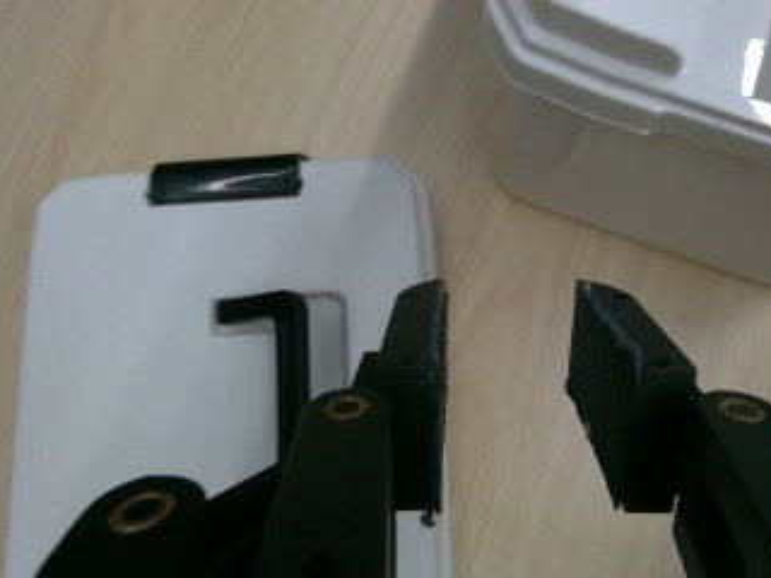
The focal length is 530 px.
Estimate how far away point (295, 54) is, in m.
0.278
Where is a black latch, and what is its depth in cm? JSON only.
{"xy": [225, 179], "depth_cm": 23.6}
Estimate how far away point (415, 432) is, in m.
0.077
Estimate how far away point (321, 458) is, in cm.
6.1
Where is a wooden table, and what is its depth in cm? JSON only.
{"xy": [136, 83], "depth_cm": 27.6}
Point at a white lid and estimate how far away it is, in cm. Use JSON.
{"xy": [184, 362], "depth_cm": 22.2}
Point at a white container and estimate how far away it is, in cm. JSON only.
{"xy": [724, 155], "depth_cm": 14.9}
